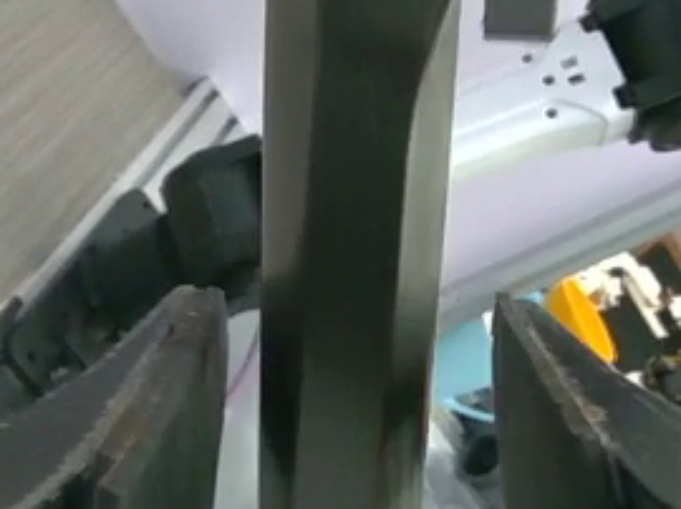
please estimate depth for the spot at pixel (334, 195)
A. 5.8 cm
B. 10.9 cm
B.
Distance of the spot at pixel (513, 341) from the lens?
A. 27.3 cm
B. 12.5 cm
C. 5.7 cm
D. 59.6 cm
B.
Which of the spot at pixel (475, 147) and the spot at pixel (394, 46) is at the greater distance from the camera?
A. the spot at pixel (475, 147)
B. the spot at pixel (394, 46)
A.
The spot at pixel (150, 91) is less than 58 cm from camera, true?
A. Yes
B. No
B.
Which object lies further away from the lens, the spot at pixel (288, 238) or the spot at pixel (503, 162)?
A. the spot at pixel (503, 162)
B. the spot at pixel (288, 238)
A.
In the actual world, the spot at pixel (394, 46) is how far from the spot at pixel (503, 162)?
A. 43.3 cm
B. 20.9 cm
A.
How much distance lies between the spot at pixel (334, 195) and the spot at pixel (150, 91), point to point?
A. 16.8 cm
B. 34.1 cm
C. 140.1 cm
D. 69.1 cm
D.
